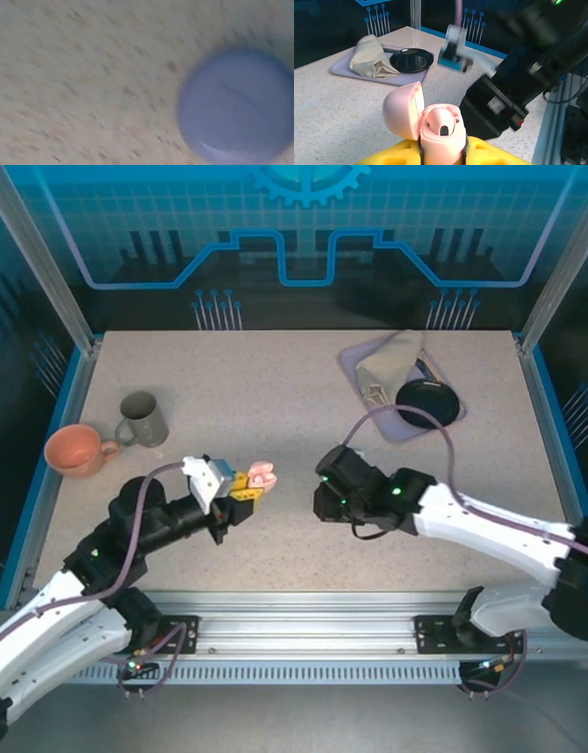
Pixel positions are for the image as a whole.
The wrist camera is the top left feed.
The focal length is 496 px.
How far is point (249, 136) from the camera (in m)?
0.188
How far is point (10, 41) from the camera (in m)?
0.251
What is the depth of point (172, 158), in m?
0.219
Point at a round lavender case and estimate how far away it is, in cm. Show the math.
Position in the image: (242, 108)
Edge pixels: (193, 70), (287, 147)
Apparent size = √((287 − 193)² + (147 − 70)²) = 122 px
True size ≈ 4.7 cm
Depth = focal length × true size ÷ apparent size = 496 × 4.7 ÷ 122 = 19.1 cm
